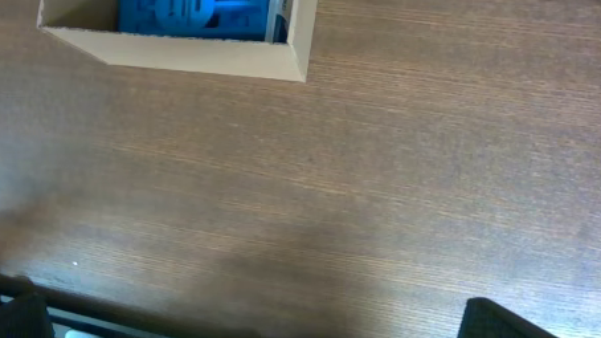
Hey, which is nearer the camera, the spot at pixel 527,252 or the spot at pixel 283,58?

the spot at pixel 283,58

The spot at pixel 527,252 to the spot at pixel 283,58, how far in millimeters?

241 millimetres

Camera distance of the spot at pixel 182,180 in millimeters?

384 millimetres

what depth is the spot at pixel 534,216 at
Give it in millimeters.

355 millimetres

